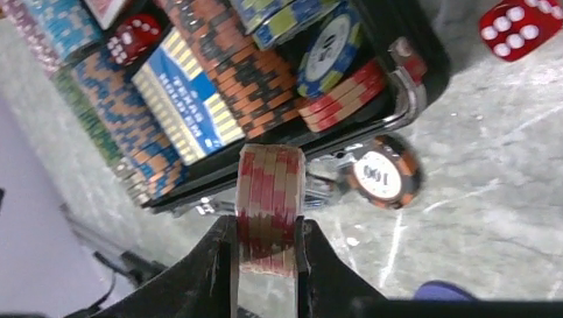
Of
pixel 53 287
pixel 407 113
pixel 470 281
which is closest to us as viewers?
pixel 407 113

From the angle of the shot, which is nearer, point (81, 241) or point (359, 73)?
point (359, 73)

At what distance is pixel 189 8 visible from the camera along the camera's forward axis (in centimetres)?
20.6

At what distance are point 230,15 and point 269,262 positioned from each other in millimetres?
106

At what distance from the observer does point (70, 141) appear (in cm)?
58.0

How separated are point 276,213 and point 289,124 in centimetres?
8.1

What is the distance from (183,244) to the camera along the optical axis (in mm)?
496

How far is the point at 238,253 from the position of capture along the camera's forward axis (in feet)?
0.42

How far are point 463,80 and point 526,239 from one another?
0.238 ft

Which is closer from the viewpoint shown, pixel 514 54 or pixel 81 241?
pixel 514 54

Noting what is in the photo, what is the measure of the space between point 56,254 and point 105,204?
24.5cm

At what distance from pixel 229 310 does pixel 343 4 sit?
0.13m

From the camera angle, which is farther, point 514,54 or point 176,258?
point 176,258

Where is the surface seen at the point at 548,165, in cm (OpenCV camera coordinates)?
(9.7, 0.3, 18.2)

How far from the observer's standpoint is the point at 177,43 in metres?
0.26

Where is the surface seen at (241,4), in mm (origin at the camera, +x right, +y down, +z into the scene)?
(-14, -55, 179)

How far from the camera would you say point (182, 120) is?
297mm

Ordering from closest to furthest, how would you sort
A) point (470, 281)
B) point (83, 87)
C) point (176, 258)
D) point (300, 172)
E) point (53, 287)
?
point (300, 172) → point (470, 281) → point (83, 87) → point (176, 258) → point (53, 287)

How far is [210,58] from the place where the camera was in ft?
0.69

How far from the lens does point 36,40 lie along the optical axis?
353mm

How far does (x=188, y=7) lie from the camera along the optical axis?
20.6 cm

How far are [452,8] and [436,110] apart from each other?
0.04 m

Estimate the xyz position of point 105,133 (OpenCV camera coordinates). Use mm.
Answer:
(-124, -18, 358)
